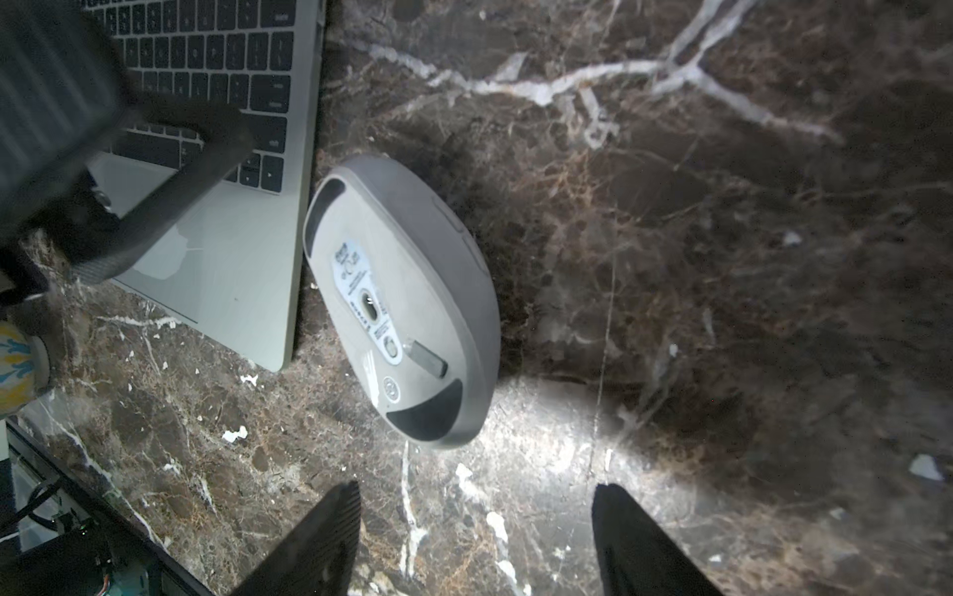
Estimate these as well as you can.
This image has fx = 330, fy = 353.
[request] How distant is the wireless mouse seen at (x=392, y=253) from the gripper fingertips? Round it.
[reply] 7 cm
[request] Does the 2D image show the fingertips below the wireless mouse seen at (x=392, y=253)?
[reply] yes
